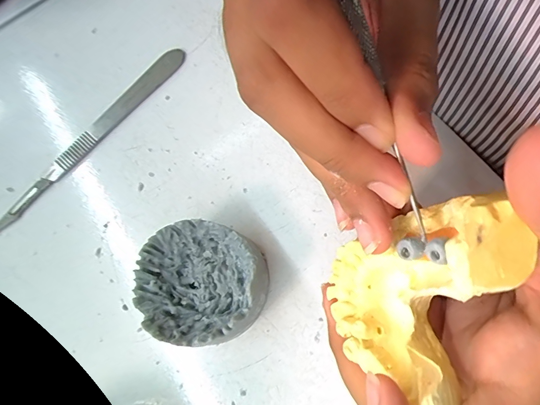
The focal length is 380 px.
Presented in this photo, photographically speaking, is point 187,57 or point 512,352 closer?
point 512,352

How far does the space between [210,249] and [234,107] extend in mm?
81

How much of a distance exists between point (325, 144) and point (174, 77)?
0.504ft

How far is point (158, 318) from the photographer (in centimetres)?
16.0

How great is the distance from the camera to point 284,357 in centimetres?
16.6

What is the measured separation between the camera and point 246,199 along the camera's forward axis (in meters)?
0.192

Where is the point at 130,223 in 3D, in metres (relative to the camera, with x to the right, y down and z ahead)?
(-0.071, 0.011, 0.199)

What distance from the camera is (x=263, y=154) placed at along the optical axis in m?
0.198

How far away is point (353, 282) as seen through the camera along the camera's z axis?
134 millimetres

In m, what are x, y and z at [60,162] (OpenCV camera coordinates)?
(-0.111, -0.022, 0.214)

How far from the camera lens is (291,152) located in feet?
0.636

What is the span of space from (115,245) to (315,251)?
100 mm

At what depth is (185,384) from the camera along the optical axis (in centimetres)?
17.0

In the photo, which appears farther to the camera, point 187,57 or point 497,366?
point 187,57

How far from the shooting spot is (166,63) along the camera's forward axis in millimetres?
224

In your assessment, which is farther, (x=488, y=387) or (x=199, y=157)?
(x=199, y=157)

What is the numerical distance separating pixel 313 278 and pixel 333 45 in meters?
0.115

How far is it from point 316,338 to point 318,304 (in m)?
0.014

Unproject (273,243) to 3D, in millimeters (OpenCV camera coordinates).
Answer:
(2, 19, 182)

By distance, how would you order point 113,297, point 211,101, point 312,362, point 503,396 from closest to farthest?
point 503,396, point 312,362, point 113,297, point 211,101

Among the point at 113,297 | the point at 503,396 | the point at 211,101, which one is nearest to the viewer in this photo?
the point at 503,396

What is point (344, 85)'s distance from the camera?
8.7cm

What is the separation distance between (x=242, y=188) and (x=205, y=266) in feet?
0.143
